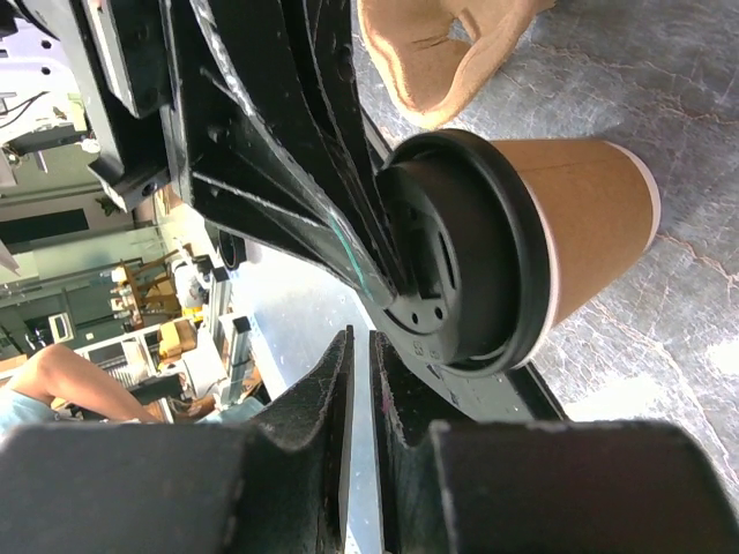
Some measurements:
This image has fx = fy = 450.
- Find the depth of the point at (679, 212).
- Approx. 0.180 m.
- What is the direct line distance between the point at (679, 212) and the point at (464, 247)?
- Approx. 0.113 m.
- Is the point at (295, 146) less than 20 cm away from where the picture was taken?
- Yes.
